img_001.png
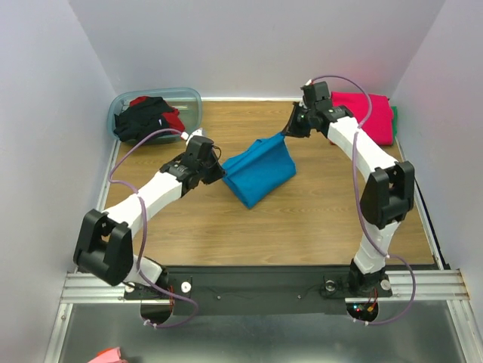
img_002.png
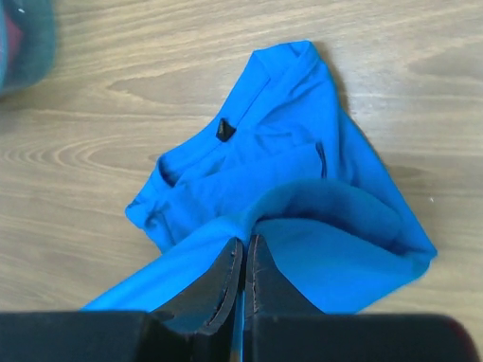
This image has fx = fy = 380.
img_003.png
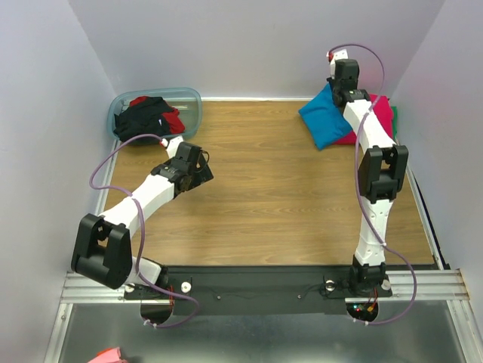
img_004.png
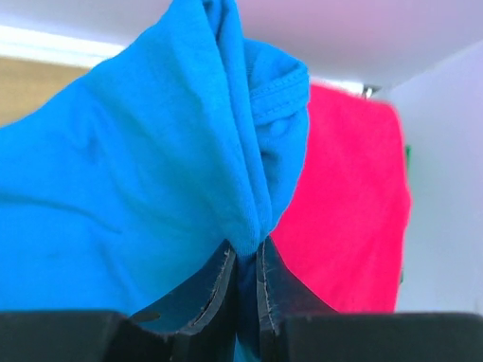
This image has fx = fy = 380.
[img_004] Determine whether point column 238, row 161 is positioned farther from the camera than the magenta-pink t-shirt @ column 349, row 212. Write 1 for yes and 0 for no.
0
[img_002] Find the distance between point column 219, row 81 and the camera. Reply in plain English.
33.1 centimeters from the camera.
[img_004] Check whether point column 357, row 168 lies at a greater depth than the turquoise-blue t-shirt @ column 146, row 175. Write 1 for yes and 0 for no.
1
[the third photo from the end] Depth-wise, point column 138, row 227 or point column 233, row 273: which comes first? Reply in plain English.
Should be point column 233, row 273.
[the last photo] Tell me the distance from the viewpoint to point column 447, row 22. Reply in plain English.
I'd say 31.2 centimeters.
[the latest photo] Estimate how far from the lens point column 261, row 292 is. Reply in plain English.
It's about 8.8 centimeters away.
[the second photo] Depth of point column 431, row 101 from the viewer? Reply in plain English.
24.8 centimeters or so.
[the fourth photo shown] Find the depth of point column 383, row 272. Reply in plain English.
Point column 383, row 272 sits about 32.5 centimeters away.
